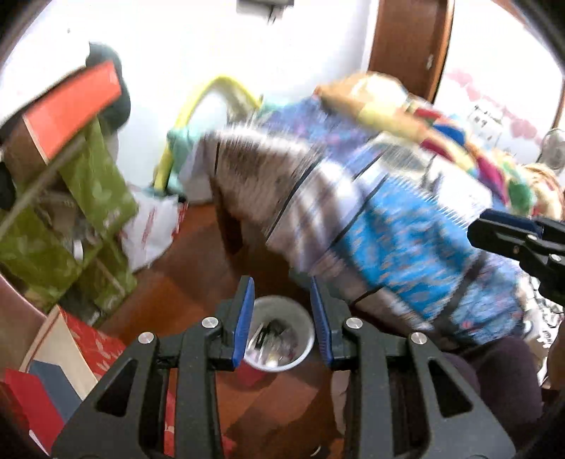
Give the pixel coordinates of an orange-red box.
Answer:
(74,106)

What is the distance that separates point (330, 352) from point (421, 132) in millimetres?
741

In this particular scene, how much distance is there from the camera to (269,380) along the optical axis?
1.733 ft

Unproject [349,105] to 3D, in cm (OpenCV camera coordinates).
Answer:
(23.5, -43.3, 65.5)

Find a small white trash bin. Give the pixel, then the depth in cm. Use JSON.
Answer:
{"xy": [279, 334], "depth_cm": 59.7}

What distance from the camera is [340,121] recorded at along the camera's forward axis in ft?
1.923

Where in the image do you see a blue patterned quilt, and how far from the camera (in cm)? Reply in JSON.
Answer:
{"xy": [406, 219], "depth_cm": 34.3}

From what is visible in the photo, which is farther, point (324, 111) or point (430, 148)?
point (324, 111)

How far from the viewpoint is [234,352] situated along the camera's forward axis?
6.9cm

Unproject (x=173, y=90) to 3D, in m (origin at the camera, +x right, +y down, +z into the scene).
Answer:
(-0.503, -0.630, 0.755)

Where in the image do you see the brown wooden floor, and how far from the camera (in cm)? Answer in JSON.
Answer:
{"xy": [198, 268], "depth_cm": 75.8}

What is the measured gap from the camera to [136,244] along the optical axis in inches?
26.64

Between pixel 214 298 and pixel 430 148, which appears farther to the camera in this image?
pixel 214 298

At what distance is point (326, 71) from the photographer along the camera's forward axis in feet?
5.544

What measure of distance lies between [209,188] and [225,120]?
78.5 centimetres

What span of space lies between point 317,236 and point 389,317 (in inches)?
8.45

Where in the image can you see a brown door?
(410, 39)

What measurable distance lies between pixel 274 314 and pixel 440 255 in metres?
0.450

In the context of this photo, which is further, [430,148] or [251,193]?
[430,148]

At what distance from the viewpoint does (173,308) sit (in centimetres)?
64.7

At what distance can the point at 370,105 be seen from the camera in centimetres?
62.9

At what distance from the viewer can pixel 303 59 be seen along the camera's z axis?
4.418 feet
